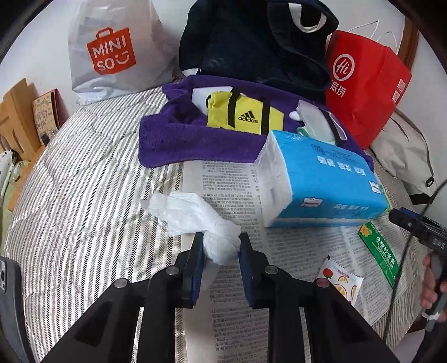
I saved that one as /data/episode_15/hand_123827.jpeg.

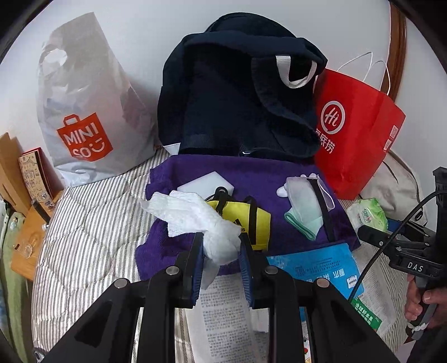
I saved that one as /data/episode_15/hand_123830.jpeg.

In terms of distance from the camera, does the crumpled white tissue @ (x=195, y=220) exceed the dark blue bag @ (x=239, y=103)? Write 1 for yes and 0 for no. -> 0
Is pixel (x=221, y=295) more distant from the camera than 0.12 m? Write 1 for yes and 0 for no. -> 1
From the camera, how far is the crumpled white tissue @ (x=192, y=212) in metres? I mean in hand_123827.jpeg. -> Around 0.132 m.
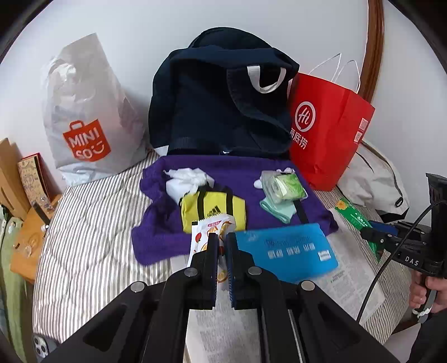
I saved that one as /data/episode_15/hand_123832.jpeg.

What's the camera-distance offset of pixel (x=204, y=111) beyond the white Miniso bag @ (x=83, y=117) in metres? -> Around 0.201 m.
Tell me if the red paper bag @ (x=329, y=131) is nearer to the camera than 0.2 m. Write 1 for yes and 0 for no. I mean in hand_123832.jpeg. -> 0
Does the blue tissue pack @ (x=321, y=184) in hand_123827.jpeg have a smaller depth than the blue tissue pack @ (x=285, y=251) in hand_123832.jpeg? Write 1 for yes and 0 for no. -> 1
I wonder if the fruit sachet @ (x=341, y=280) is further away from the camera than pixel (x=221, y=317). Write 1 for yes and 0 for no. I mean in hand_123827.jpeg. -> 1
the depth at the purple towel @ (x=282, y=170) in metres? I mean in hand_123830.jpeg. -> Around 0.352 m.
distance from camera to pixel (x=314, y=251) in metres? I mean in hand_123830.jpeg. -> Around 0.186 m.
